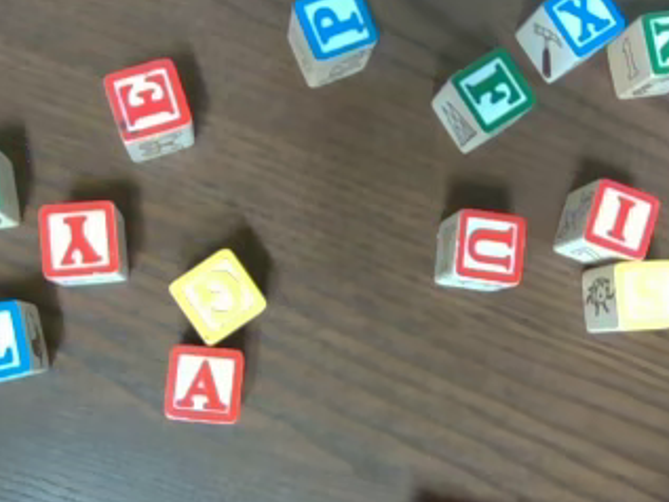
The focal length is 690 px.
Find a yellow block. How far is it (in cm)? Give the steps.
Location: (218, 296)
Edge pixels: (198, 267), (240, 328)
Apparent size = sqrt((240 - 198)^2 + (328 - 267)^2) = 74 px
Actual size: about 3.1 cm
Depth = focal length * actual size / apparent size = 690 * 3.1 / 74 = 28.9 cm
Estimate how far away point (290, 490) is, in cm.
31.2
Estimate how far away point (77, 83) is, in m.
0.313
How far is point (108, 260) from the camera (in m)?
0.279
